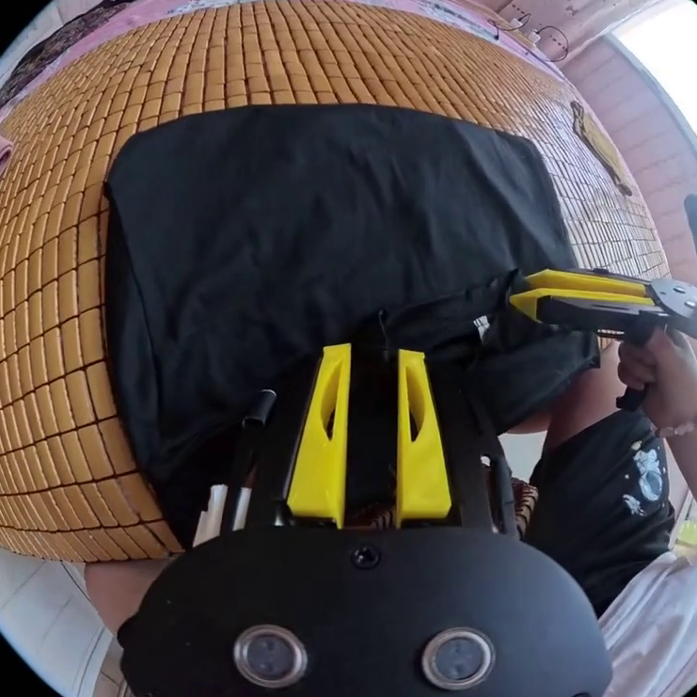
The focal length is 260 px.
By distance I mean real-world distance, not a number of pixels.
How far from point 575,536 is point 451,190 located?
0.40 metres

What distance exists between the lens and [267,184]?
17.9 centimetres

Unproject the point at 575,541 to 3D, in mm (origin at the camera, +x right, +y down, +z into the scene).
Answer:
(240, 214, 171)

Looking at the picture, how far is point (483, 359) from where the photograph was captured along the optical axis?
21.1cm

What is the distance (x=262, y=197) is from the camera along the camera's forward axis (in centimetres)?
17.8

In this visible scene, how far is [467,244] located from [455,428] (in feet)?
0.64

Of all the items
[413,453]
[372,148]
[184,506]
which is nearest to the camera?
[413,453]

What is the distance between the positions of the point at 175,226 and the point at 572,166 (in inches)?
24.25

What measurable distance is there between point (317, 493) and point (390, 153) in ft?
0.87

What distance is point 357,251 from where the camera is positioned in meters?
0.19

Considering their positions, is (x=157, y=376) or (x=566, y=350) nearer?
(x=157, y=376)

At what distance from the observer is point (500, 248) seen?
222mm

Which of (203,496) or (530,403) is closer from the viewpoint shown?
(203,496)

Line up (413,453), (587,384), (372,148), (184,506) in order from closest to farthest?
1. (413,453)
2. (184,506)
3. (372,148)
4. (587,384)

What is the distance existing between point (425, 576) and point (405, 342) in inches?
6.47

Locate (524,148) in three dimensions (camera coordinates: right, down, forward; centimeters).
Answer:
(23.3, -27.9, 24.7)

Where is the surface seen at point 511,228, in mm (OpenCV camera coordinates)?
(168, -128, 228)

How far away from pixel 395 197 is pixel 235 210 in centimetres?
13.0

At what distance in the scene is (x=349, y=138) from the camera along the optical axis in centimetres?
19.9

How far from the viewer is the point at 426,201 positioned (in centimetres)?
20.8

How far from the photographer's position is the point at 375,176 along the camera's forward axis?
20.0 centimetres

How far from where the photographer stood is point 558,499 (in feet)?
0.74

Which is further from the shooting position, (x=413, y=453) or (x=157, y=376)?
(x=157, y=376)
